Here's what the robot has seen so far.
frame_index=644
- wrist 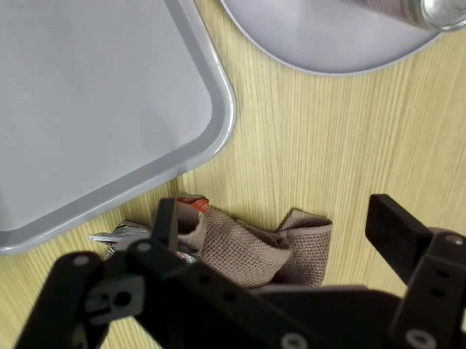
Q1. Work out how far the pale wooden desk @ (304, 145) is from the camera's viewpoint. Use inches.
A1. 14.8 in

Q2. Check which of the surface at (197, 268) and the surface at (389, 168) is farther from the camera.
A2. the surface at (389, 168)

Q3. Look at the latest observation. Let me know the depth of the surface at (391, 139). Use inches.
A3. 15.7 in

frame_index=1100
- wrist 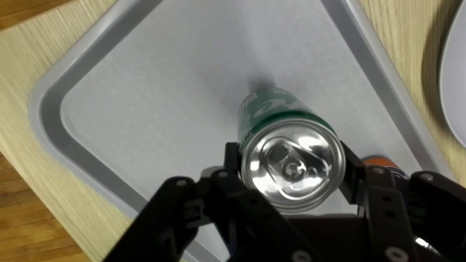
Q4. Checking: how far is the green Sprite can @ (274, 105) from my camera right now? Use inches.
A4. 6.2 in

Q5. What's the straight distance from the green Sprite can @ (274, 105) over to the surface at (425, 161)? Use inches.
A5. 9.0 in

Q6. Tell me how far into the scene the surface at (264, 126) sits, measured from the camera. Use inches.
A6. 5.5 in

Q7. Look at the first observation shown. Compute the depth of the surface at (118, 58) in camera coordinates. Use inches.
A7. 11.2 in

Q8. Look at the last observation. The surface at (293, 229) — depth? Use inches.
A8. 3.1 in

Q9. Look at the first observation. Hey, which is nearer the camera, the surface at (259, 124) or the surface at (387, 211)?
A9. the surface at (387, 211)

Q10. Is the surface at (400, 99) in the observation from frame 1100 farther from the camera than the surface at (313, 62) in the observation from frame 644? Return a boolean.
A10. false

